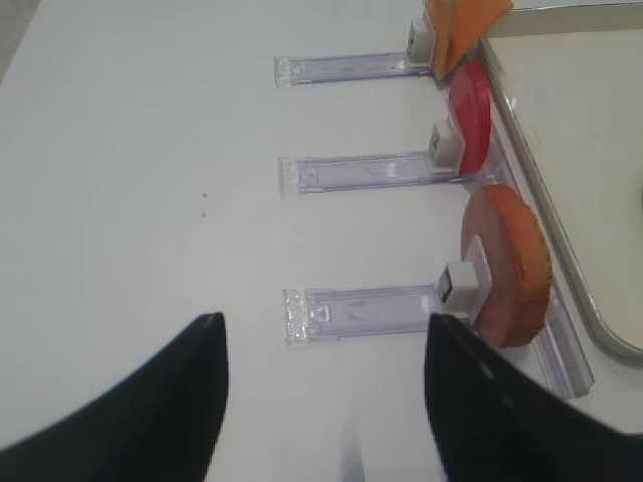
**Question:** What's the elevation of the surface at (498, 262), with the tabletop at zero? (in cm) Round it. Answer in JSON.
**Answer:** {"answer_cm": 7}

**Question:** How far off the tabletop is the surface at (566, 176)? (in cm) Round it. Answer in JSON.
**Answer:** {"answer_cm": 0}

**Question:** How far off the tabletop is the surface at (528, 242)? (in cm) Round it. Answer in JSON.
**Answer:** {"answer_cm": 10}

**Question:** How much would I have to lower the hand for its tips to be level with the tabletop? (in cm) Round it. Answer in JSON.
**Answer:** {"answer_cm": 20}

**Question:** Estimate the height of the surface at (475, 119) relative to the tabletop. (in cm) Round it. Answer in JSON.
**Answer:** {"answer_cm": 7}

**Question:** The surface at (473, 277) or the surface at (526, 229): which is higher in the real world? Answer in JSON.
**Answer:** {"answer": "surface at (526, 229)"}

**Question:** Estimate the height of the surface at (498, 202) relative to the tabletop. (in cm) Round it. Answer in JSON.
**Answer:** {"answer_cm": 9}

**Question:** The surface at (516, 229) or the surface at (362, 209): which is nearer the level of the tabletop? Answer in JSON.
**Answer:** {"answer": "surface at (362, 209)"}

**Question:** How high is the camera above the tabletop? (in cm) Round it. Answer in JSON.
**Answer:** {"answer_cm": 31}

